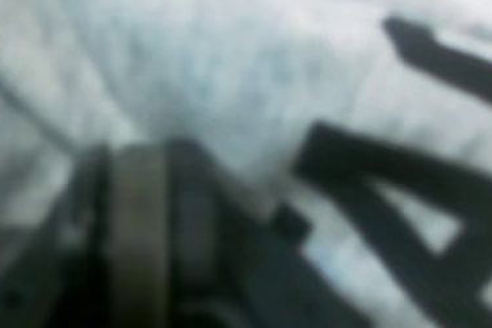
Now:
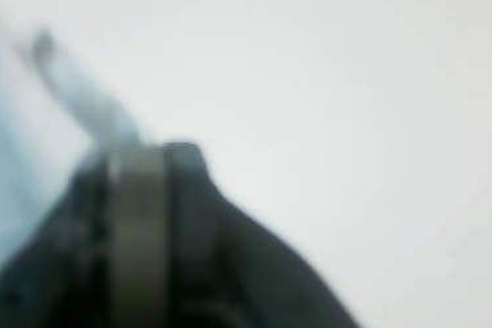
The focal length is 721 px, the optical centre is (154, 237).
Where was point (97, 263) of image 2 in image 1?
on the gripper
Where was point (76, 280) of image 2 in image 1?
on the gripper
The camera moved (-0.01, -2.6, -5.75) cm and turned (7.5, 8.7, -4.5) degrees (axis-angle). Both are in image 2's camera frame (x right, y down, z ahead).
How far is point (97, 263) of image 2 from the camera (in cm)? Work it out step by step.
Same point in image 1: it moves with the camera, so can't triangulate
Estimated depth ≈ 9.3 cm
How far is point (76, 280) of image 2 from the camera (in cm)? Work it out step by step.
Same point in image 1: it moves with the camera, so can't triangulate
Estimated depth ≈ 9.1 cm
